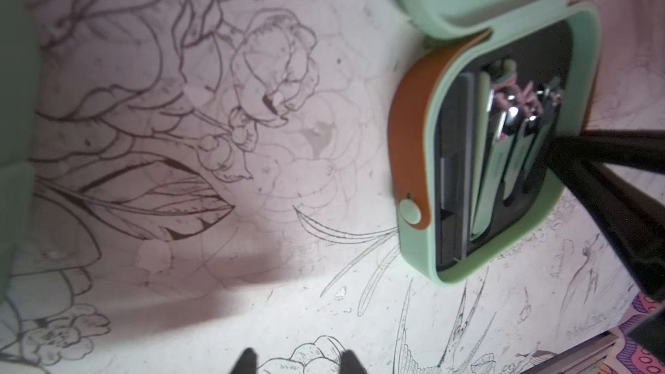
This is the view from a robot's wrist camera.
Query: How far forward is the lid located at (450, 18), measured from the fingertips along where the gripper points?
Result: Projected onto the approach axis, the distance from the fingertips to the lid located at (450, 18) comes to 4.7 centimetres.
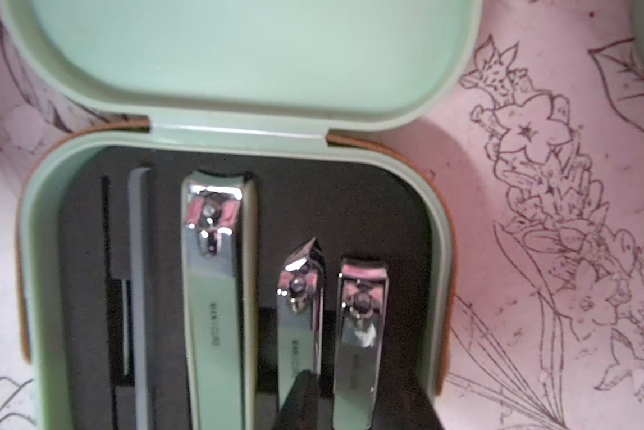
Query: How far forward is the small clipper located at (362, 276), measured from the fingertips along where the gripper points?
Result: Projected onto the approach axis, the distance from the fingertips to the small clipper located at (362, 276) comes to 1.7 centimetres.
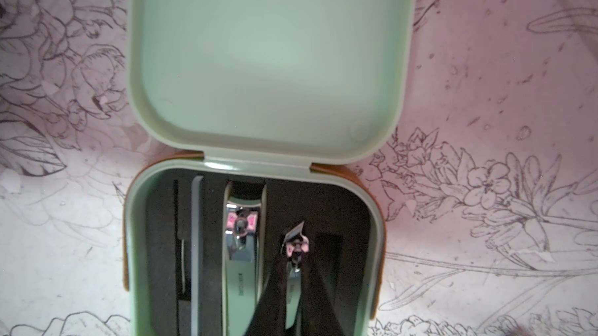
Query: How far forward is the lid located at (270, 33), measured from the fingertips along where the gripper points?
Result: Projected onto the approach axis, the distance from the fingertips to the lid located at (270, 33) comes to 4.0 centimetres.
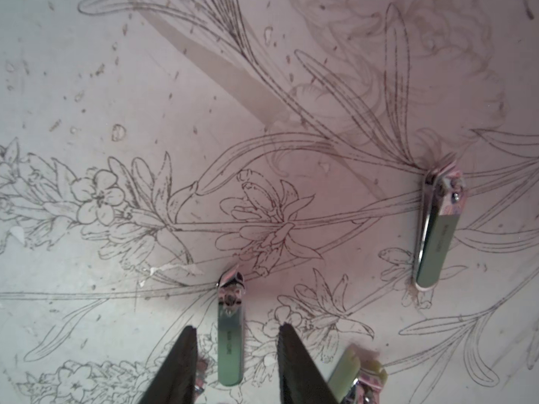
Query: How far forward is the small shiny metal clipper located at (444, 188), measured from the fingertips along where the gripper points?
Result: Projected onto the approach axis, the distance from the fingertips to the small shiny metal clipper located at (444, 188) comes to 3.5 centimetres.
